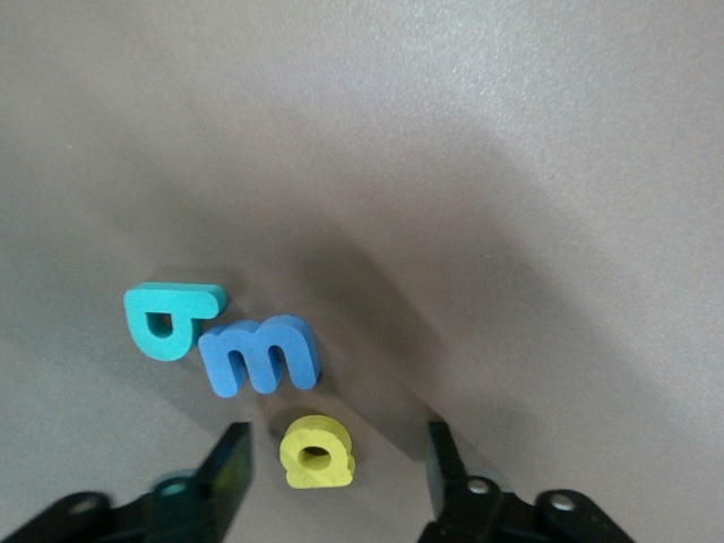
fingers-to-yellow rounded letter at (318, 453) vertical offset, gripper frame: Down by 0.1 inches
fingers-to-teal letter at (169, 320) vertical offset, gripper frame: Up by 1.9 inches
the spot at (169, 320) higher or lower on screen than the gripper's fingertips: Higher
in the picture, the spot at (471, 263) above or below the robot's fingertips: Above
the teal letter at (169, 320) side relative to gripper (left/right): Left
